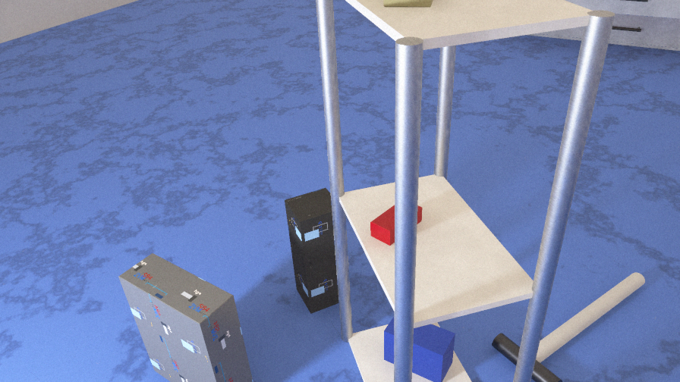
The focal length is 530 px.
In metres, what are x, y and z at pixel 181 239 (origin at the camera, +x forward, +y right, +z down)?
(1.130, -0.342, 0.104)

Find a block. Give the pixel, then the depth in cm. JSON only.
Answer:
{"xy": [425, 350], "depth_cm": 76.4}

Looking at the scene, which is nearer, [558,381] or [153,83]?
[558,381]

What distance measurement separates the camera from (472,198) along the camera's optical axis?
1197 mm

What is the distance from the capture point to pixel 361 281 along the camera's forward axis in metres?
0.991

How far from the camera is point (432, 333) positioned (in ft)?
2.569

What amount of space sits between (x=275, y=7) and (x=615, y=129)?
6.105 feet

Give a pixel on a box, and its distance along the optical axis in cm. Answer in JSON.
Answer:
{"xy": [186, 324], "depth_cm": 67.4}

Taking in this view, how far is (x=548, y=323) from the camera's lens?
0.883 meters

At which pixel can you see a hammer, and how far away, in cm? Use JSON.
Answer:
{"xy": [569, 328], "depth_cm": 84.0}

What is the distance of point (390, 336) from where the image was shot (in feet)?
2.596

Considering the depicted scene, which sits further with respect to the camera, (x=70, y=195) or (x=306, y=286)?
(x=70, y=195)

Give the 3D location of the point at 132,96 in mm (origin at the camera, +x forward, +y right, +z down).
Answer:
(1819, -718, -327)

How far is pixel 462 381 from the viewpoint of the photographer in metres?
0.788

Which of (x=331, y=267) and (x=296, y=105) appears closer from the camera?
(x=331, y=267)

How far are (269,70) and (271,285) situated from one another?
1.157m

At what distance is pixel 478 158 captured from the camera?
134.8 centimetres

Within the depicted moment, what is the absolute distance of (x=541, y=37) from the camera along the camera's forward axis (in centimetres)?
211.0

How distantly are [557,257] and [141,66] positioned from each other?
1.937 m

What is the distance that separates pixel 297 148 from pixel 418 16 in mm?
1044
